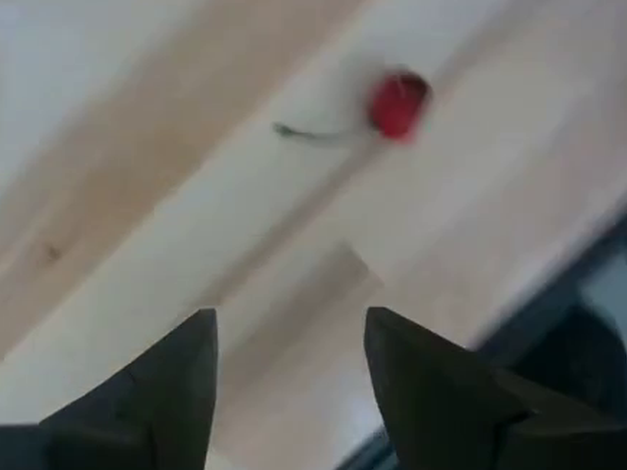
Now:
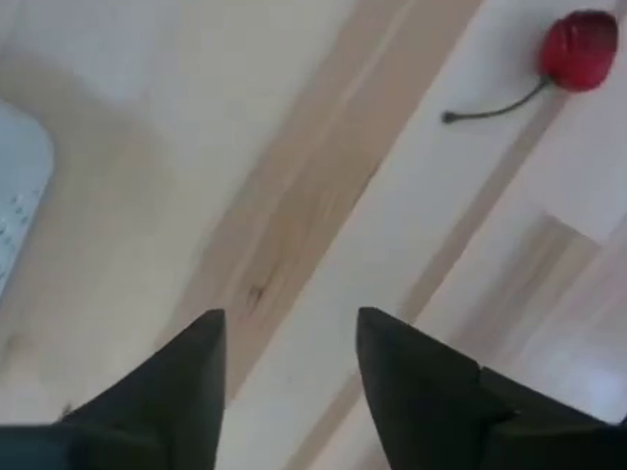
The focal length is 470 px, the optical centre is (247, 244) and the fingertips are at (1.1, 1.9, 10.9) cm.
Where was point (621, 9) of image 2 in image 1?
[446, 79]
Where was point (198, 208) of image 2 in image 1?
[6, 144]
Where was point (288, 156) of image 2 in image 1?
[117, 121]
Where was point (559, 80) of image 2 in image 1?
[378, 127]
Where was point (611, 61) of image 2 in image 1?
[420, 122]
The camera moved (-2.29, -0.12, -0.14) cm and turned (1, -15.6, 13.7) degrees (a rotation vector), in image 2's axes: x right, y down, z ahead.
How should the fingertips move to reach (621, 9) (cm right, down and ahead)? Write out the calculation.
In image 1: (446, 79)
Lens distortion: too large to triangulate
Depth ≈ 15.2 cm
Right of the camera ≈ 12.3 cm
Down from the camera ≈ -7.7 cm
Offset = (right, down, depth) - fingertips = (12.3, -7.7, 15.2) - (1.1, 1.9, 10.9) = (11.2, -9.6, 4.3) cm
Between the fingers? no
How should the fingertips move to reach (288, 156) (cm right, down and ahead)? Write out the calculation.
In image 1: (117, 121)
Lens distortion: small
Without the rotation = (117, 121) rotated by (-1, 15.6, -13.7) degrees = (224, 153)
Shift in x = 224 - 288 = -64 px
Pixels from centre = 224 - 247 = -23 px
Depth = (focal length * move right - pixels from centre * move ahead) / shift = (470 * (-2.29) - (-23) * (-0.14)) / (-64) = (-1076.3 - 3.22) / (-64) = -1079.52 / (-64) = 16.9 cm
Right of the camera = (x - centre x) * depth / focal length = (288 - 247) * 16.9 / 470 = 1.5 cm
Down from the camera = (y - centre y) * depth / focal length = (156 - 244) * 16.9 / 470 = -3.2 cm
Offset = (right, down, depth) - fingertips = (1.5, -3.2, 16.9) - (1.1, 1.9, 10.9) = (0.4, -5.1, 6.0) cm
Between the fingers? no
